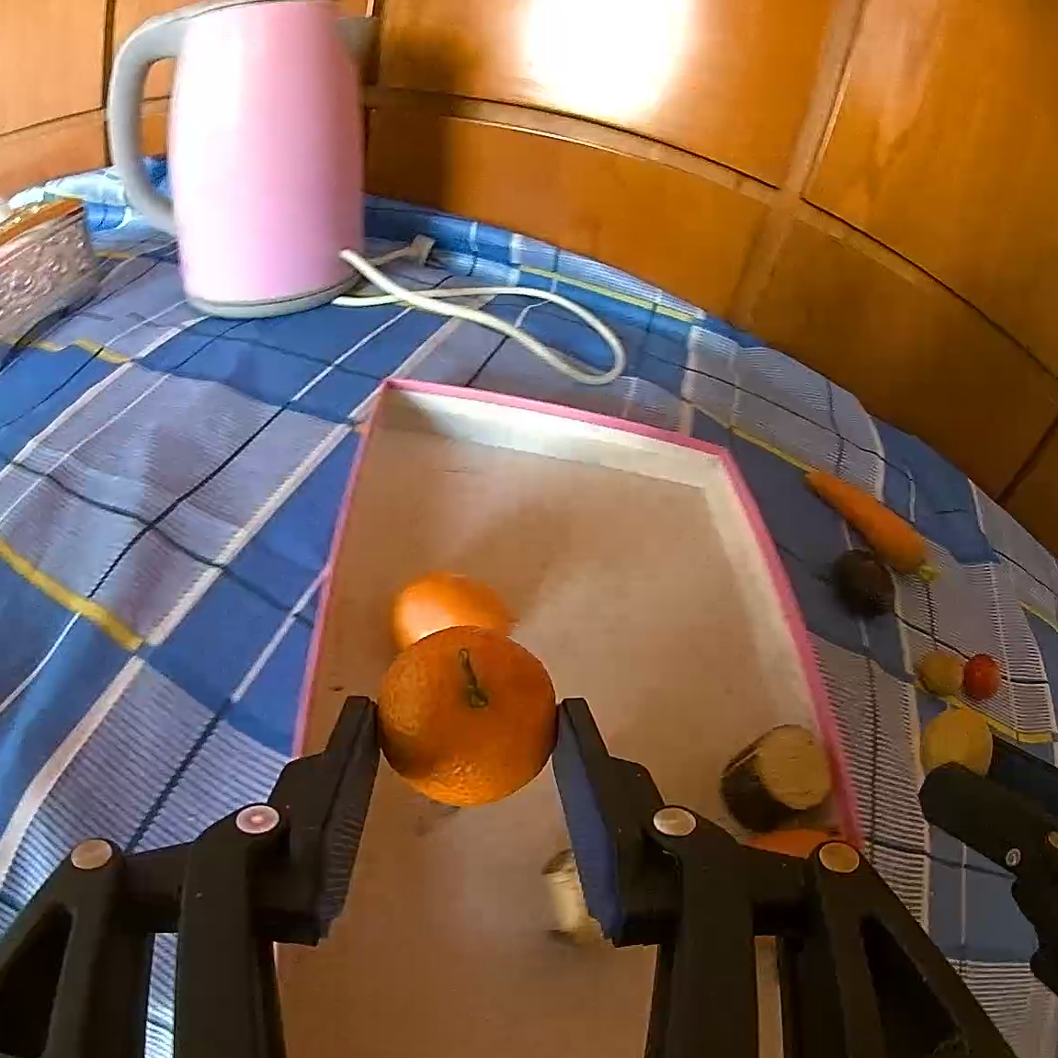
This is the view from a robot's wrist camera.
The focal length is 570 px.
Input: Along the camera's depth axis, is the blue checked cloth near (x=31, y=601) farther or closer than the small orange near (x=465, y=704)? Return JSON.
Output: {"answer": "farther"}
Input: With respect to the camera, is the carrot moved farther or closer when it's brought to the blue checked cloth near (x=31, y=601)? Return JSON.
Output: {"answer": "closer"}
Input: Relative to the small orange near (x=465, y=704), which way is the blue checked cloth near (x=31, y=601) in the photo: right or left? Return JSON.
Output: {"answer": "left"}
Input: With an aperture of 0.7 inches, is the gripper wide enough for the small orange near (x=465, y=704)? Return JSON.
Output: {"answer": false}
Input: Which side of the blue checked cloth near (x=31, y=601) is the carrot on in the image, left or right? Return JSON.
Output: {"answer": "right"}
Input: If the carrot were slid to the small orange near (x=465, y=704), which way would it move in the image, down or up? Return JSON.
Output: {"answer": "down"}
